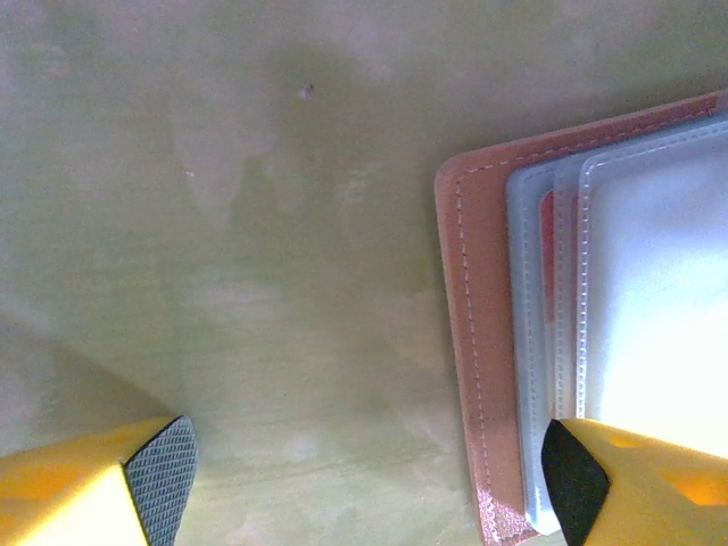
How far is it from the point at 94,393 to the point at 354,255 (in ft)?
0.18

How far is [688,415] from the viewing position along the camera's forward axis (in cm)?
10.5

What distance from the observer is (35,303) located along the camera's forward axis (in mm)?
77

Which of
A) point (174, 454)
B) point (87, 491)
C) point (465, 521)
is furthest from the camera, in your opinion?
point (465, 521)

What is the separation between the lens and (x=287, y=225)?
0.265 feet

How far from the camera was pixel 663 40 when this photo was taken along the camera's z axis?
0.08m

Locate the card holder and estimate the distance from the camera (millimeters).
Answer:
[484,342], 94 millimeters

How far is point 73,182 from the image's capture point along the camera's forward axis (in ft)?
0.23

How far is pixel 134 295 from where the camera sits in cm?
8.0

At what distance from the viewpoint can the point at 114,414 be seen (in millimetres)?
87

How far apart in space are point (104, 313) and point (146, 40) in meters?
0.05

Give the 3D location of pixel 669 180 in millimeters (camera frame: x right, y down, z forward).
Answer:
(55, -17, 80)

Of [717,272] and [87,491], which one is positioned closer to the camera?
[87,491]

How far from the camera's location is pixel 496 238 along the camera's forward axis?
85mm

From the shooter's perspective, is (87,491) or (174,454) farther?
(174,454)

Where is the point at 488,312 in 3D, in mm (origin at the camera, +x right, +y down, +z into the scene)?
(25, 8, 91)

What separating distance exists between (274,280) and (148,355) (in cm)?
2.8
